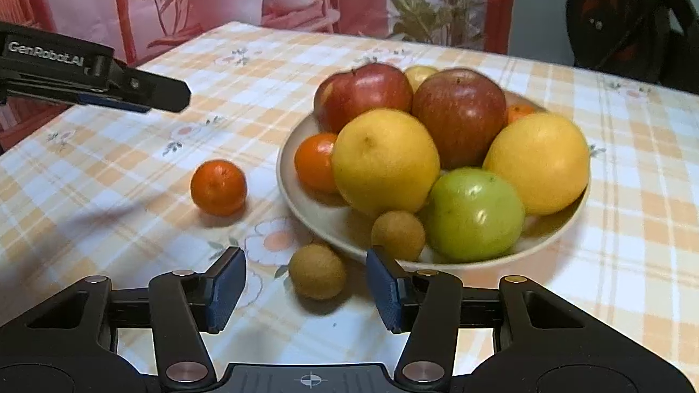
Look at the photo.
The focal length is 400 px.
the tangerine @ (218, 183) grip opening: 0.036 metres
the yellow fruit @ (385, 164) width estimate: 0.053 metres
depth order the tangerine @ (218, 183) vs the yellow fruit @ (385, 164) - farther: the tangerine
